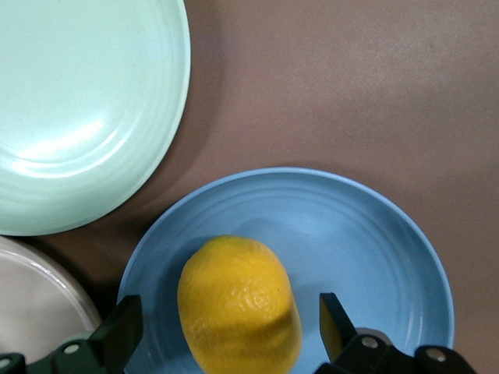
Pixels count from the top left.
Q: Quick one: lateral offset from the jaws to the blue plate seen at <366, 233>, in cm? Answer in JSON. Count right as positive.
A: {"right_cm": 7.8}
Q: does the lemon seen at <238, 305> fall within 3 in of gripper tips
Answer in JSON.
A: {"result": true}
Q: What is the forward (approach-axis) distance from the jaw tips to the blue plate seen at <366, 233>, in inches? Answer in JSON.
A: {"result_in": 0.6}
